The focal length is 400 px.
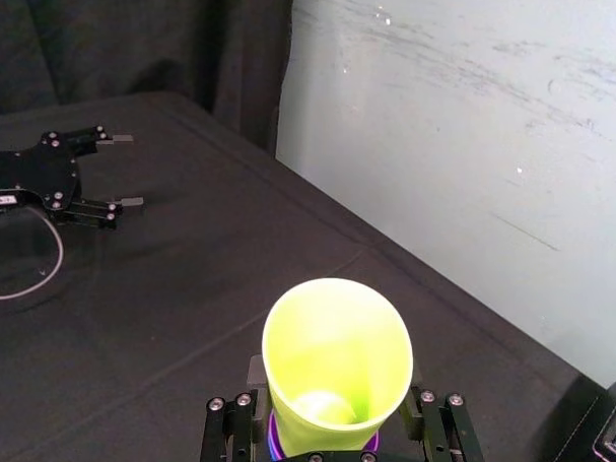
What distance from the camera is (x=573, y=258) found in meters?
0.602

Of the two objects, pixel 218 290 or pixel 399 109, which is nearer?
pixel 218 290

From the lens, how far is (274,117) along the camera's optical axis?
0.836 m

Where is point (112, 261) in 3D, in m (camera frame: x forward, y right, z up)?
(0.438, -0.216, -0.034)

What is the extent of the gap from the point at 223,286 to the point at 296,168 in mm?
678

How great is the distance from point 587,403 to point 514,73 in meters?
0.450

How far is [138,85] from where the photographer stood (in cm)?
78.6

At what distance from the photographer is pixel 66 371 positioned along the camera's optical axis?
33.3 centimetres

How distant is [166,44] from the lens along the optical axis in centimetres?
75.6

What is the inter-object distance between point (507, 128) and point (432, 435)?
59.1 centimetres

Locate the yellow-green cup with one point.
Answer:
[332, 337]

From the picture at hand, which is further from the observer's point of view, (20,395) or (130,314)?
(130,314)

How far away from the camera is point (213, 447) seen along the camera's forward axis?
0.137 metres

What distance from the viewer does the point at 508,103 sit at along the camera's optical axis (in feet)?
1.982

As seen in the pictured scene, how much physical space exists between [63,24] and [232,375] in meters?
0.679

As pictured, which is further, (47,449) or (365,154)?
(365,154)

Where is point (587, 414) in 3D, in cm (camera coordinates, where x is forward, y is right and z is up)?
(35.0, 24.9, -16.4)

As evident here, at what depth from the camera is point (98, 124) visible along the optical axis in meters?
0.680
